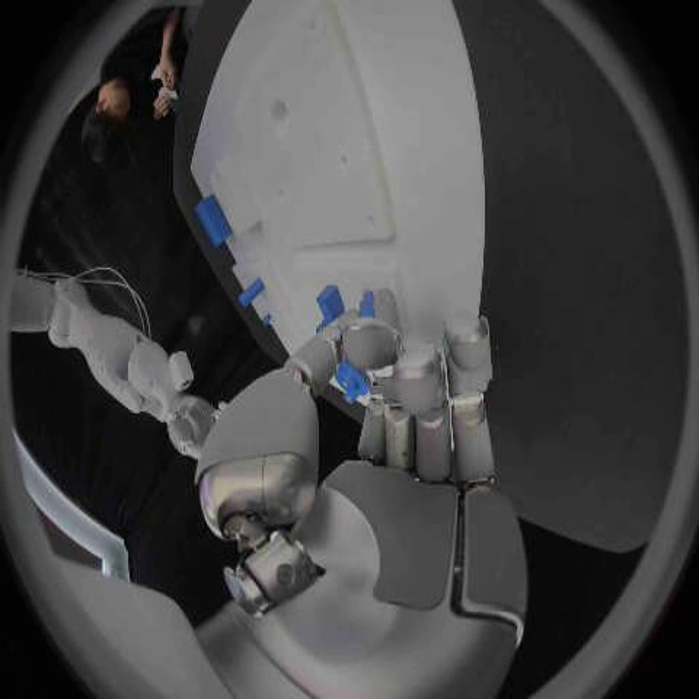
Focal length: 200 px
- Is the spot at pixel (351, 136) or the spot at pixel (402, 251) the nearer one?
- The spot at pixel (351, 136)
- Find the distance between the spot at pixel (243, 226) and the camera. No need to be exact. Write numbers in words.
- Eighteen centimetres
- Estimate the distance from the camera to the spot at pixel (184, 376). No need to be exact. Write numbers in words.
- Twenty-six centimetres
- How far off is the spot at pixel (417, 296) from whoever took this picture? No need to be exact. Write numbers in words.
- Thirteen centimetres
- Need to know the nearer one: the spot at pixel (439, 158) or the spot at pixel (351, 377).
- The spot at pixel (439, 158)
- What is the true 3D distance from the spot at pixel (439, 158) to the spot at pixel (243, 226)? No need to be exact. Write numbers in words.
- Nineteen centimetres
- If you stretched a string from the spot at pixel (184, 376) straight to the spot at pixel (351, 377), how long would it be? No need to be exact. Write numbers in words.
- Twenty-eight centimetres
